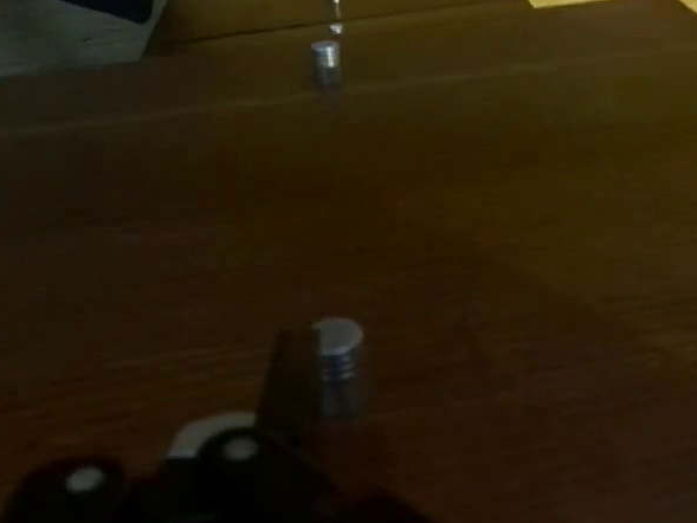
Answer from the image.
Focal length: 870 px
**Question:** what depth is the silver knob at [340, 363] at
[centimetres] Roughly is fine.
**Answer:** 19 centimetres

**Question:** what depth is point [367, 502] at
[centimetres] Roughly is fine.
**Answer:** 10 centimetres

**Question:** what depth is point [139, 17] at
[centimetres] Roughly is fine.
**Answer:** 108 centimetres

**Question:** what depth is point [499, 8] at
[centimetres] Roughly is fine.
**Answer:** 80 centimetres

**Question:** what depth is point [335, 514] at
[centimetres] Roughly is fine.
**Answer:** 9 centimetres

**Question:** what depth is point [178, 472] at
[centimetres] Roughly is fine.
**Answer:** 12 centimetres

